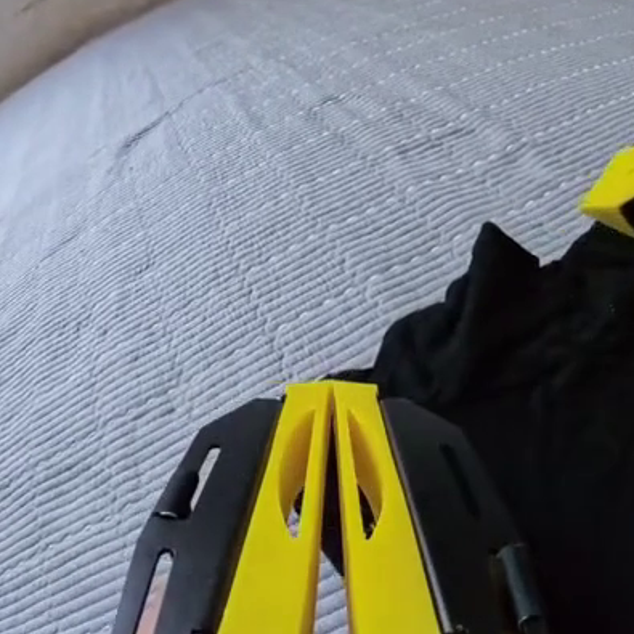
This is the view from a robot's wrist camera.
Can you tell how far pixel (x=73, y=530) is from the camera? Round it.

approx. 29 cm

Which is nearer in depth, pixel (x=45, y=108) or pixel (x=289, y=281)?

pixel (x=289, y=281)

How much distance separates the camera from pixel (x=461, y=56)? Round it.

approx. 56 cm

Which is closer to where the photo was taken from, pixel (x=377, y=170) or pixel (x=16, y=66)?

pixel (x=377, y=170)

